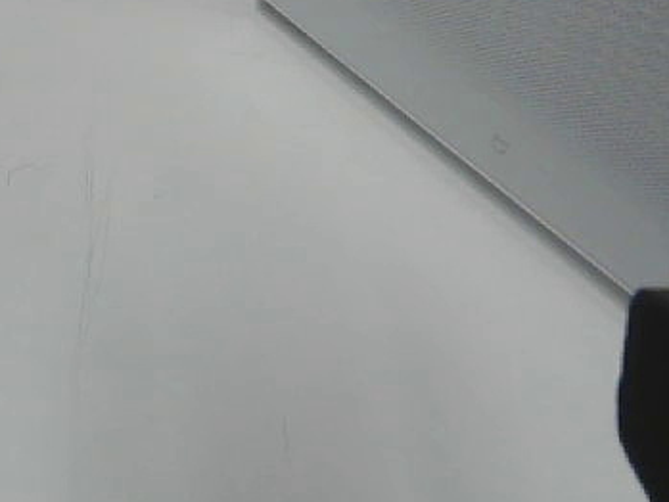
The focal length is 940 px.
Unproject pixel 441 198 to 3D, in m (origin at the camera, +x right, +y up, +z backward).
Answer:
(0.052, 0.026, -0.468)

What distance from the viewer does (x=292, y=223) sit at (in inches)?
17.72

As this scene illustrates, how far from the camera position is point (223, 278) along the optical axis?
42.8 centimetres

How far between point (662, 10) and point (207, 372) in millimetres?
225

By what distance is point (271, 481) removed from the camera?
0.38 meters

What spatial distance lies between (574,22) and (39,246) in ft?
0.83

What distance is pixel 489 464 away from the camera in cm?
39.2

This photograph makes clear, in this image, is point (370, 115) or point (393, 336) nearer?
point (393, 336)

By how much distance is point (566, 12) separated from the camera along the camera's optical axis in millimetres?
379

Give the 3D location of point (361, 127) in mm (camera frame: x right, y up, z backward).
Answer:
(14, 64, -490)

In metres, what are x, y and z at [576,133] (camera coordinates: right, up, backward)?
(0.102, 0.051, -0.412)

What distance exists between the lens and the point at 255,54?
0.52 m

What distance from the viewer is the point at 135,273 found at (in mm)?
425

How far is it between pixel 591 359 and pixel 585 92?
0.11 metres

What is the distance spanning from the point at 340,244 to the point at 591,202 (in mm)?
112

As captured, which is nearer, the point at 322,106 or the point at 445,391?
the point at 445,391

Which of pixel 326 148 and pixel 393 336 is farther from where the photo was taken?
pixel 326 148

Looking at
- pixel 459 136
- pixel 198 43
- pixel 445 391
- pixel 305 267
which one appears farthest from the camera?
pixel 198 43

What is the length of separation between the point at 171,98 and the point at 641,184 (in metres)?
0.23

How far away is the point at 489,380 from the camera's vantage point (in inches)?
16.26

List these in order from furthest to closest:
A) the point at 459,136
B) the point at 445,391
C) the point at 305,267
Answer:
the point at 459,136 → the point at 305,267 → the point at 445,391

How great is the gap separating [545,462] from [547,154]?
13.1cm

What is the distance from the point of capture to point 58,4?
20.62 inches
